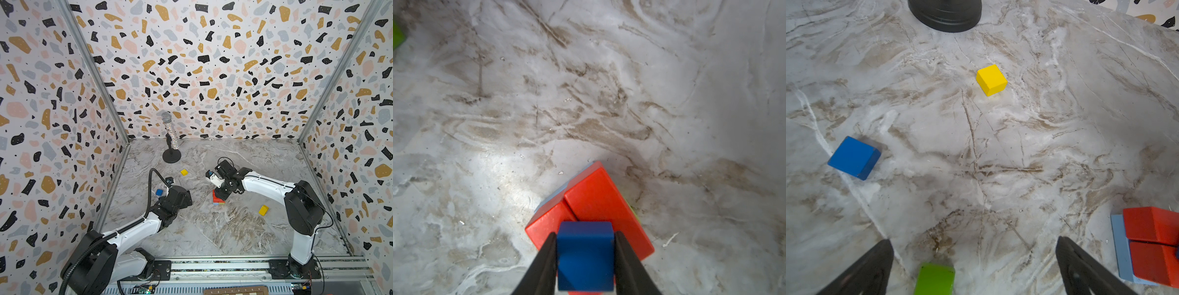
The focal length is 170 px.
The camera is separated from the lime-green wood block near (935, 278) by 12.9 centimeters.
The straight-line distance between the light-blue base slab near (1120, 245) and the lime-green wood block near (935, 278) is 19.6 centimeters.
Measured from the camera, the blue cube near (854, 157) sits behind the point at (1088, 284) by 8.2 centimeters.
